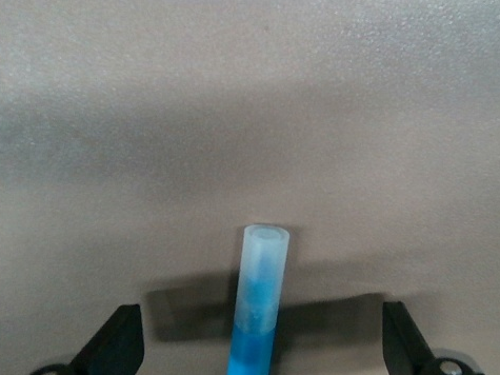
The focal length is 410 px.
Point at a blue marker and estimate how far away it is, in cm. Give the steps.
Location: (254, 319)
Edges: (234, 317), (275, 322)
Span in pixels = sqrt((275 - 234)**2 + (322 - 317)**2) = 41 px
True span ~ 1.5 cm
Depth = focal length * true span / span in pixels = 410 * 1.5 / 41 = 15.0 cm
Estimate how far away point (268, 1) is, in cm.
12.5
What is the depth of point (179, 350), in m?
0.15
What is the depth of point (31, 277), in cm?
14.6
